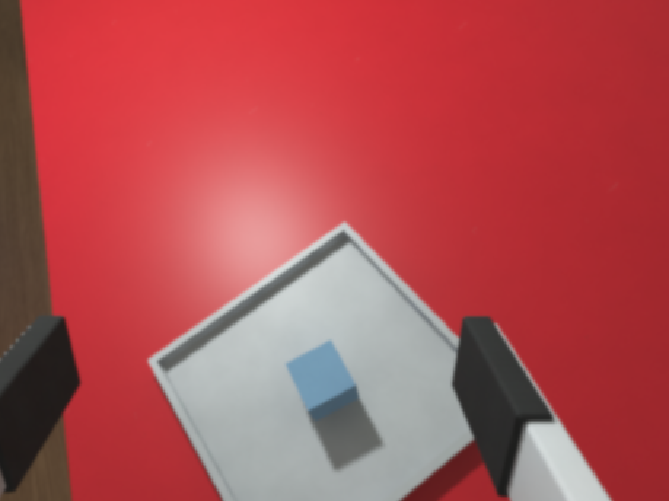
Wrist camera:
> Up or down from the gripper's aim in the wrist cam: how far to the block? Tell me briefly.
Nudge it 18.5 cm down.
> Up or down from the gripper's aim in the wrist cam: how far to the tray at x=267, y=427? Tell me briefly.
Nudge it 24.4 cm down.
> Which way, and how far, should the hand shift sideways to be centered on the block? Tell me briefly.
About 3.0 cm right.
